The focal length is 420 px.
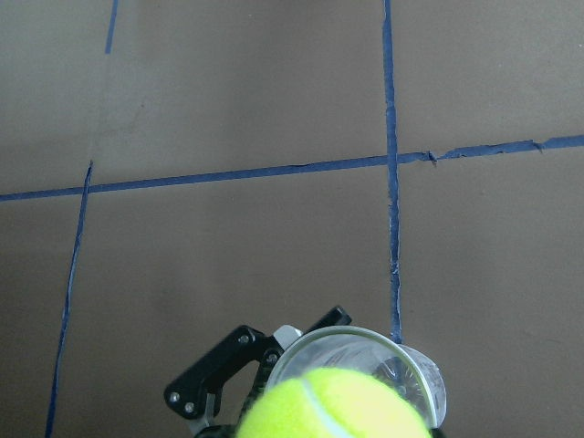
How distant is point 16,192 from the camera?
0.608m

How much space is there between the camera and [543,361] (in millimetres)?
339

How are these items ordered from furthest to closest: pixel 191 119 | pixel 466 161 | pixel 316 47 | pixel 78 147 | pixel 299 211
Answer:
pixel 78 147 > pixel 191 119 > pixel 316 47 > pixel 299 211 > pixel 466 161

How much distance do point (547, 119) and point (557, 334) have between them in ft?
0.618

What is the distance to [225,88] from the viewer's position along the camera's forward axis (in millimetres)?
519

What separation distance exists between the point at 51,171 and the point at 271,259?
0.367 metres

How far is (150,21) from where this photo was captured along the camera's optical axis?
1.954ft

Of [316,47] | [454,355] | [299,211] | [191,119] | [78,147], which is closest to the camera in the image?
[454,355]

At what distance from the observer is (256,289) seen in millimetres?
442

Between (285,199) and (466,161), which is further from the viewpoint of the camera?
(285,199)

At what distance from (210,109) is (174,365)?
0.985ft

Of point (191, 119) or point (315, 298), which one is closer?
point (315, 298)

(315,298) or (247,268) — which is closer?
(315,298)

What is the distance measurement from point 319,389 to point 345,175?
32.6 centimetres

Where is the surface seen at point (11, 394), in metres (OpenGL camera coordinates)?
(-0.351, -0.221, -0.523)

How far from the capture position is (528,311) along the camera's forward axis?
35.2 cm

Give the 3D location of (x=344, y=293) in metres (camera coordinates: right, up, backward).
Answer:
(0.050, -0.073, -0.409)

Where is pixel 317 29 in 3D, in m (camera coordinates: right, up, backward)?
(0.028, 0.220, -0.493)

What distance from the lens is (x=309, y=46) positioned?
1.611 ft

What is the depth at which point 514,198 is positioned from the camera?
37.6 centimetres

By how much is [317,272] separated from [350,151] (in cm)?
13.0

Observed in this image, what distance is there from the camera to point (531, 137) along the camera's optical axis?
383mm

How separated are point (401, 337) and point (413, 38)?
306mm
